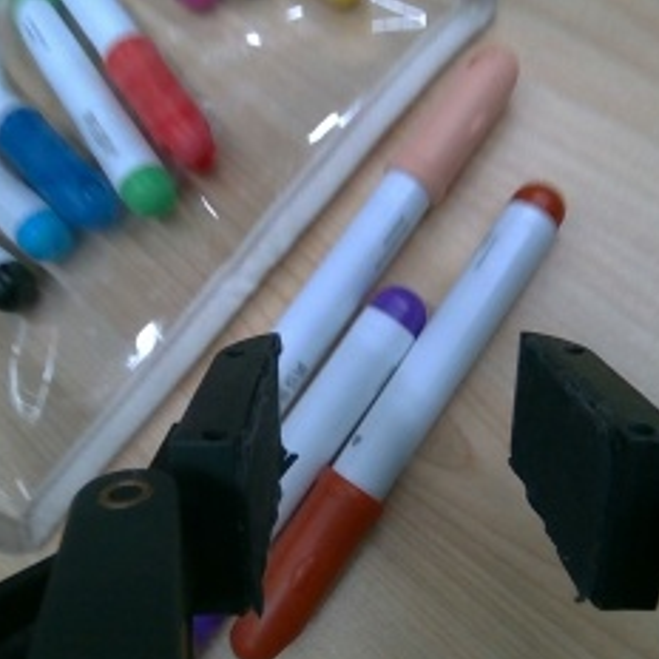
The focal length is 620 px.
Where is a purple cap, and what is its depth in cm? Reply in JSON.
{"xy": [393, 302], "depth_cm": 15.3}
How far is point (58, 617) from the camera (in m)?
0.051
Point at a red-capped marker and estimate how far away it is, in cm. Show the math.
Pixel: (336, 515)
Edges: (372, 407), (421, 440)
Span in pixels = √((421 - 372)² + (440 - 407)²) = 59 px
True span ≈ 1.4 cm
Depth = focal length · true span / span in pixels = 620 · 1.4 / 59 = 14.7 cm
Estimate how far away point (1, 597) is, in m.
0.062
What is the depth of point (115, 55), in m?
0.181
